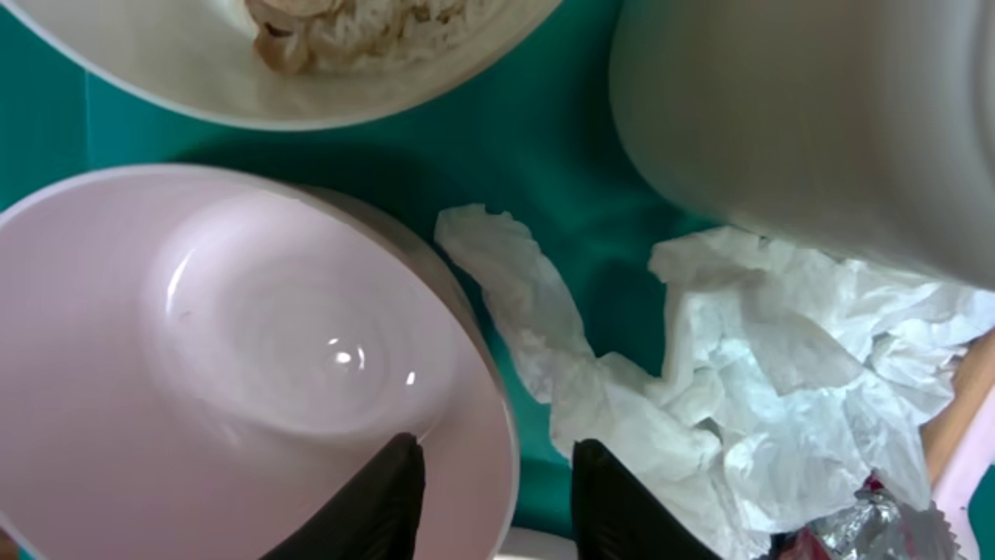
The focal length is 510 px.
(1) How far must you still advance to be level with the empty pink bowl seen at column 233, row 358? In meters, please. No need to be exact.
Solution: 0.05 meters.
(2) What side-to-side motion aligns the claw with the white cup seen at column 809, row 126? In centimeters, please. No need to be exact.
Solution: 4 centimeters to the right.
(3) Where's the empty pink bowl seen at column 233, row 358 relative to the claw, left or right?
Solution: Left.
